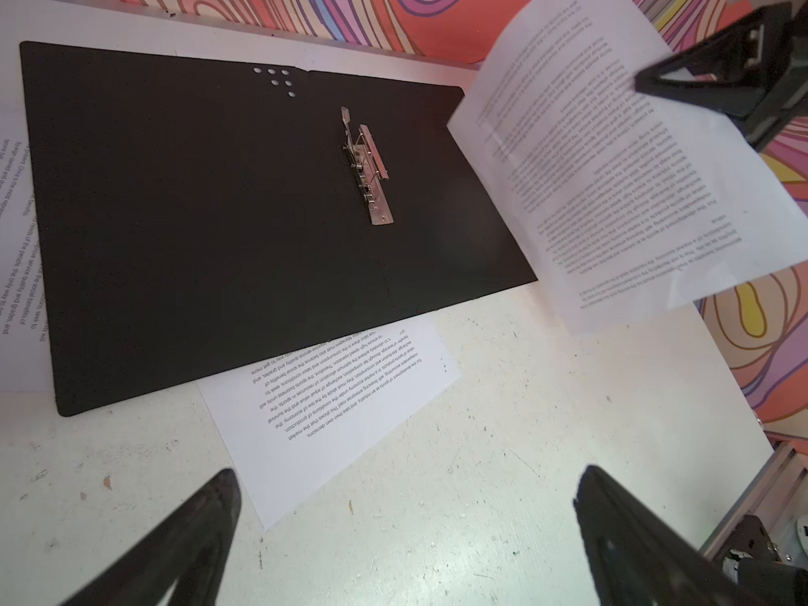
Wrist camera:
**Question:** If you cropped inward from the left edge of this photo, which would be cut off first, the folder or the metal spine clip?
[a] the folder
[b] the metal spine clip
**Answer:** a

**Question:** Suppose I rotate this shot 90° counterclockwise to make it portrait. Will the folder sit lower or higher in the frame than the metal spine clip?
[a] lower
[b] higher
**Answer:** a

